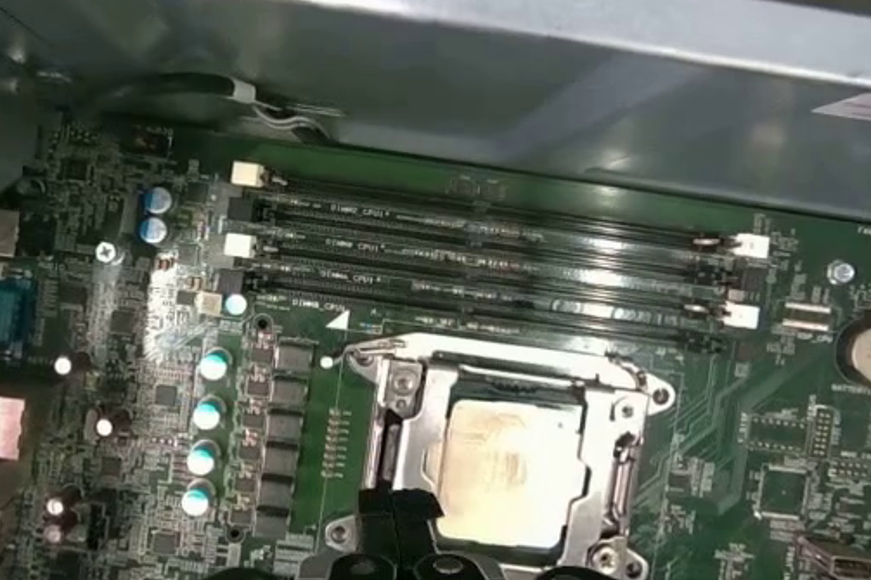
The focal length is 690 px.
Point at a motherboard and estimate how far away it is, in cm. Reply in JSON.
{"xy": [246, 331], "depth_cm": 21.1}
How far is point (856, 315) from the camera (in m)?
0.217
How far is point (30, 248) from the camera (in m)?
0.200
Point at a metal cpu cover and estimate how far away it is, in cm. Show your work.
Location: (520, 435)
Edges: (370, 443), (632, 481)
Span in the image = √((632 - 370)² + (481 - 443)²) = 265 px
True span ≈ 8.1 cm
Distance = focal length × true span / span in the image = 690 × 8.1 / 265 = 21.1 cm
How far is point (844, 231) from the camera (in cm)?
21.6
